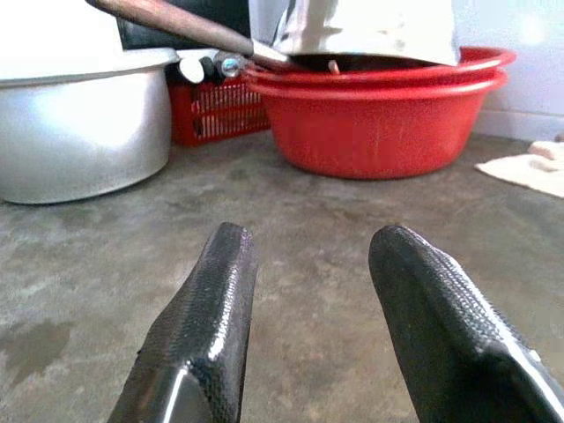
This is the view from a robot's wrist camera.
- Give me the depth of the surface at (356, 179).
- 36.3 cm.
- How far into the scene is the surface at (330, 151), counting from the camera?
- 34.5 cm.
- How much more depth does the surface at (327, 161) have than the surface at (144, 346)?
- 29.5 cm.
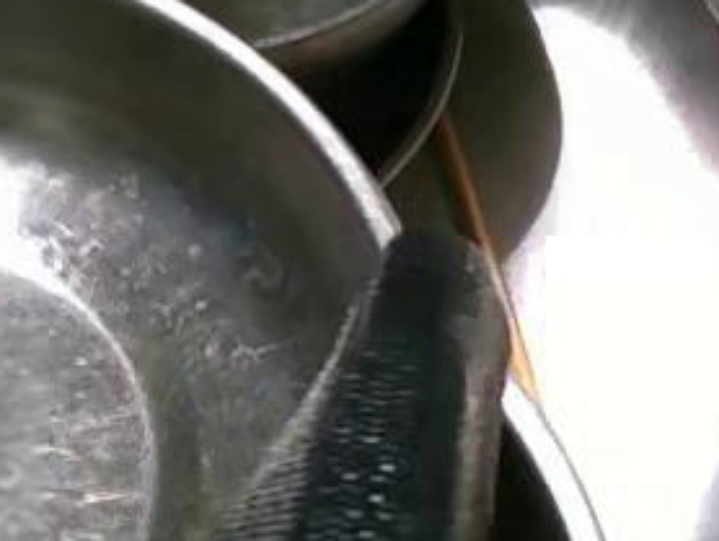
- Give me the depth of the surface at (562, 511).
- 13.3 cm.
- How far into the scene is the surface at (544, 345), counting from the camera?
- 24.0 cm.
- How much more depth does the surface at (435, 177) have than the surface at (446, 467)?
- 19.5 cm.
